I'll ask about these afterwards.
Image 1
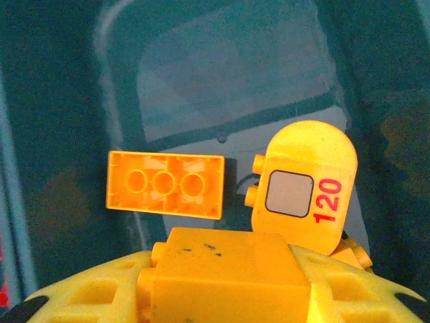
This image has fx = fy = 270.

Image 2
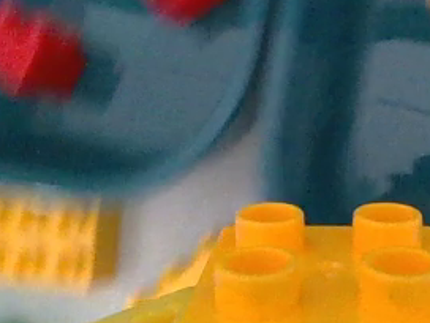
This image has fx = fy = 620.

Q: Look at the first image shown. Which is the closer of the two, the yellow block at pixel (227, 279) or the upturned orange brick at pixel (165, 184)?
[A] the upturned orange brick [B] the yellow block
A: B
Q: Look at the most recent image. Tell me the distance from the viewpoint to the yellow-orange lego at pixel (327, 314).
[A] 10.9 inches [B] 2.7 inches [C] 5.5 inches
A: B
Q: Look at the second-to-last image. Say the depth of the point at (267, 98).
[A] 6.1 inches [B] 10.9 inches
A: A
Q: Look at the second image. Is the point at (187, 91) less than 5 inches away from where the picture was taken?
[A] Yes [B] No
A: B
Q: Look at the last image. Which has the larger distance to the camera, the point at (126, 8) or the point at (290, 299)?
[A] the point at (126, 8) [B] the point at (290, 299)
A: A
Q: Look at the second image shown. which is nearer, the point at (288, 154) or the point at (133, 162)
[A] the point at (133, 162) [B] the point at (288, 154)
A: B
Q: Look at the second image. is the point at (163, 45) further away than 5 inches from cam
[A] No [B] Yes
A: B
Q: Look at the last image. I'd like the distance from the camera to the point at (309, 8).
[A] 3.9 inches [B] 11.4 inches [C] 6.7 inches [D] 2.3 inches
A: C
